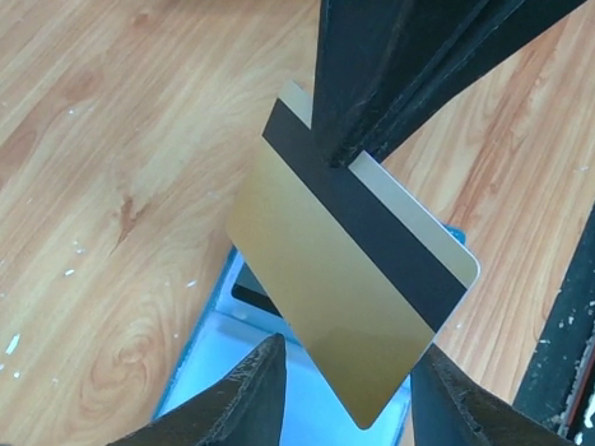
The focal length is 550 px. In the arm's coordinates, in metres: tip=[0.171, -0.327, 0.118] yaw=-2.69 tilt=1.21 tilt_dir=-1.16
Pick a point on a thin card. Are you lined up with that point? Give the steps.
Thin card: at (365, 270)
Where the gripper would land, going straight down: (348, 350)
Gap right in the image ≈ 0.002 m
Gap up in the image ≈ 0.016 m
Image right, in the arm's axes = (cos(yaw), sin(yaw)) = (cos(-2.69), sin(-2.69)) = (-0.900, -0.436)
Image up, in the arm's axes = (-sin(yaw), cos(yaw)) = (0.436, -0.900)
Move = gap right × image right + gap up × image up = 0.002 × (-0.900, -0.436) + 0.016 × (0.436, -0.900) = (0.005, -0.015) m
Target = tip + move = (0.171, -0.327) + (0.005, -0.015) = (0.176, -0.342) m
Length of the move = √(0.005² + (-0.015)²) = 0.016 m
Lined up (within 0.02 m)? 0.016 < 0.02, so yes
